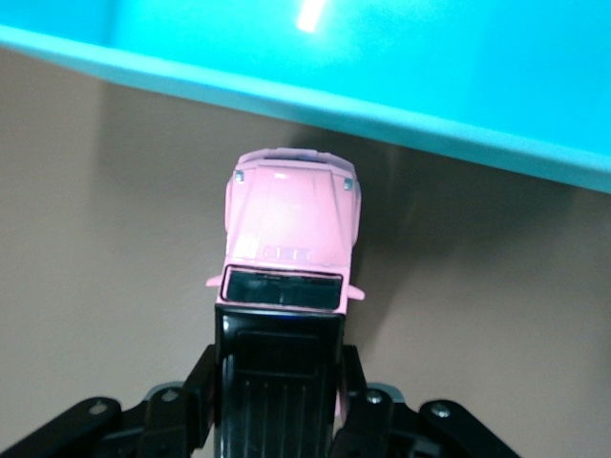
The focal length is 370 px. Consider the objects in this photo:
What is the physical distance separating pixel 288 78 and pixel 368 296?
0.117 meters

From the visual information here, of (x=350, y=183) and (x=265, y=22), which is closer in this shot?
(x=350, y=183)

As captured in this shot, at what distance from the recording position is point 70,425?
0.332 feet

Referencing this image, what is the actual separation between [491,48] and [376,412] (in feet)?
0.556

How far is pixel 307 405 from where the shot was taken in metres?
0.137

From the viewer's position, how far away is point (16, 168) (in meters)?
0.201

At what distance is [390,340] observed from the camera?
7.70 inches

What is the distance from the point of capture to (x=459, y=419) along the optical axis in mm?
103

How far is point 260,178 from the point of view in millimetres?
141

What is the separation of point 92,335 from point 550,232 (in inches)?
9.95

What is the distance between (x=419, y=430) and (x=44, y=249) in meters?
0.211

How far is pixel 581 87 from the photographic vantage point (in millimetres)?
173

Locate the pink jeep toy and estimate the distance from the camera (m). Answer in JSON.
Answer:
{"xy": [291, 229], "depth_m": 0.141}

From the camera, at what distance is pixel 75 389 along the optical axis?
214mm

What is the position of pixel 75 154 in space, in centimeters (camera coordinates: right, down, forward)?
(-12.5, -4.1, 19.7)

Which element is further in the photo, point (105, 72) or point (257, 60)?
point (257, 60)

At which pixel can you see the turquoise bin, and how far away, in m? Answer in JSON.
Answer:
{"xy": [430, 76], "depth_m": 0.177}

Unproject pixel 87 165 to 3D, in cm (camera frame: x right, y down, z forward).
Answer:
(-11.9, -3.5, 19.7)
